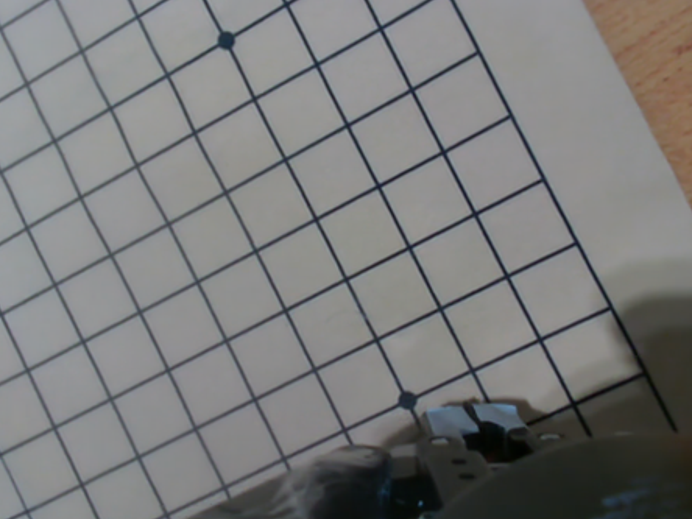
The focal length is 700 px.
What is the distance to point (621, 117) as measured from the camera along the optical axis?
0.219 m

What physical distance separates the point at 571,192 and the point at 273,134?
99 mm

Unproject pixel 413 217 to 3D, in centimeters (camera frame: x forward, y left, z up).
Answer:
(23.1, -2.2, 1.4)

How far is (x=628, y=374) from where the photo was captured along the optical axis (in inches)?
8.71

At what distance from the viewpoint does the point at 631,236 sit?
0.722ft

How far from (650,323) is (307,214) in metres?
0.115

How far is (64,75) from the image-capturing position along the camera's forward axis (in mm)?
250

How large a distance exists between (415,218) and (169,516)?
0.136 m

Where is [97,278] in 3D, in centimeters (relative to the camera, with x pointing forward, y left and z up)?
(25.1, 8.8, -0.7)

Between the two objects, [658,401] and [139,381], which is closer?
[658,401]

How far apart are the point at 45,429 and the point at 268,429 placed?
8.3 centimetres

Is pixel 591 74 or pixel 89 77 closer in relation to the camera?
pixel 591 74

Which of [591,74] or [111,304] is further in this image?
[111,304]

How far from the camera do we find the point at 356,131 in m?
0.234

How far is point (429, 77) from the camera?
22.9 cm

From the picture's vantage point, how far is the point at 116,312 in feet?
0.821

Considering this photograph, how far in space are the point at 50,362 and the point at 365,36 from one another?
0.522 ft

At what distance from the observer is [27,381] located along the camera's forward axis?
10.10 inches

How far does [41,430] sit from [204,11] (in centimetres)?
16.0

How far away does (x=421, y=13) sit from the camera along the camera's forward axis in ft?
0.750

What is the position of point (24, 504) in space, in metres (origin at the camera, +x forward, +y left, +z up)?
(0.258, 0.118, -0.089)
